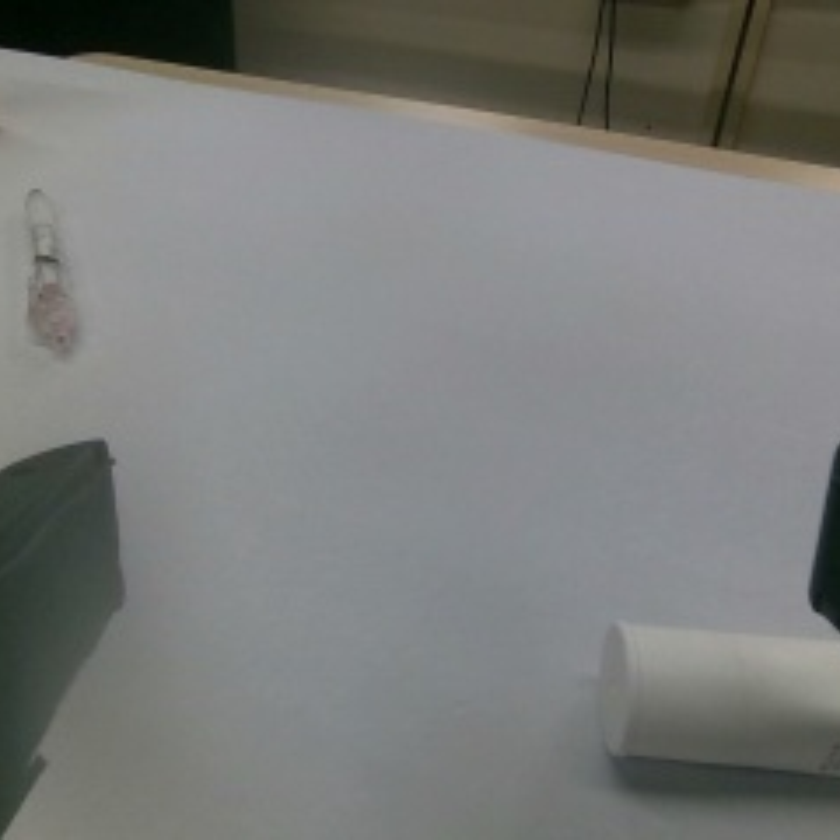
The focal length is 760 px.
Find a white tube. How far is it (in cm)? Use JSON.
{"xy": [719, 698], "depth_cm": 13.7}
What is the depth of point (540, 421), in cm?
23.1
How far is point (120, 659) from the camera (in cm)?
16.8
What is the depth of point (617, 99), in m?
1.394
